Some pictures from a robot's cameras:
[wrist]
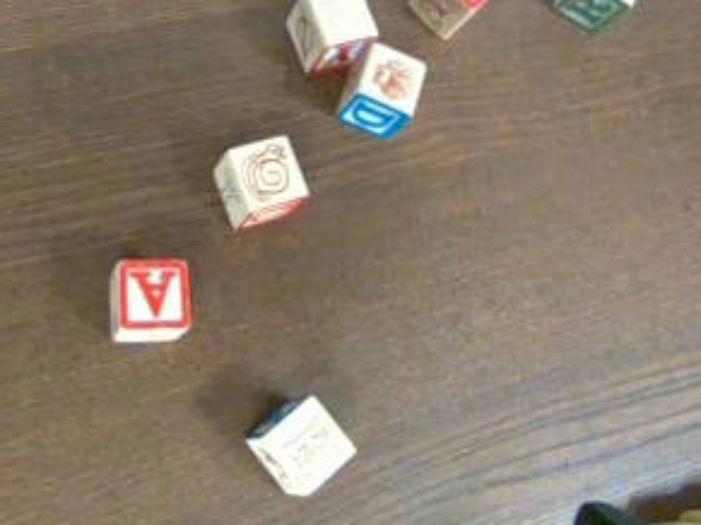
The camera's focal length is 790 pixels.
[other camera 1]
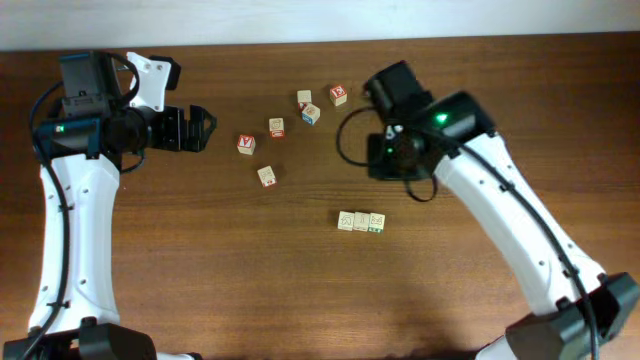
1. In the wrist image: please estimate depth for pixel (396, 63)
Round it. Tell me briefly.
The camera sees pixel (396, 63) at a depth of 40cm.
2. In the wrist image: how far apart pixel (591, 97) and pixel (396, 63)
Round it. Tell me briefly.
The 3D distance between pixel (591, 97) and pixel (396, 63) comes to 14cm.
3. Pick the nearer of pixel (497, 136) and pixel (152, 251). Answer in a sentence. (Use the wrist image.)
Of pixel (152, 251) and pixel (497, 136), the one nearer the lens is pixel (152, 251).
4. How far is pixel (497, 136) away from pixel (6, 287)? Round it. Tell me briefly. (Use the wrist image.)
Going straight from pixel (497, 136) to pixel (6, 287) covers 27cm.
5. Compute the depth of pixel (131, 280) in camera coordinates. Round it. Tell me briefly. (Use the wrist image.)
Judging by eye, pixel (131, 280) is 32cm from the camera.
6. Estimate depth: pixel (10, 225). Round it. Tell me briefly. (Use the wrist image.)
The depth of pixel (10, 225) is 33cm.
